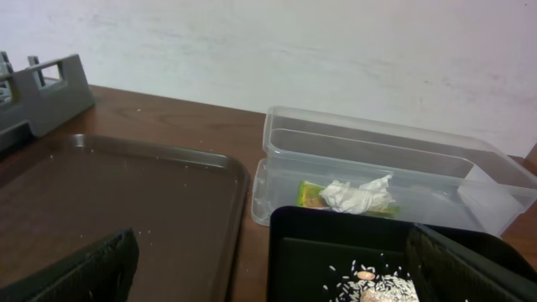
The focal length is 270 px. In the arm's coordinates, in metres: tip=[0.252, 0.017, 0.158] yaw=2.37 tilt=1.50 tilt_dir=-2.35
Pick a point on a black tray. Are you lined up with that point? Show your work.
Black tray: at (321, 238)
Spot straight below the gripper: below the image
Offset right in the image ≈ 0.082 m
Offset up in the image ≈ 0.164 m
Image right, in the arm's axes = (cos(yaw), sin(yaw)) = (cos(2.37), sin(2.37)) = (-0.717, 0.697)
Image up, in the arm's axes = (-sin(yaw), cos(yaw)) = (-0.697, -0.717)
Move = offset right × image right + offset up × image up = 0.082 × (-0.717, 0.697) + 0.164 × (-0.697, -0.717) = (-0.173, -0.060) m
Target = tip + move = (0.252, 0.017) + (-0.173, -0.060) = (0.079, -0.043) m
Length of the move = √((-0.173)² + (-0.060)²) = 0.183 m
Lined up (within 0.02 m)? 0.183 ≥ 0.02, so no
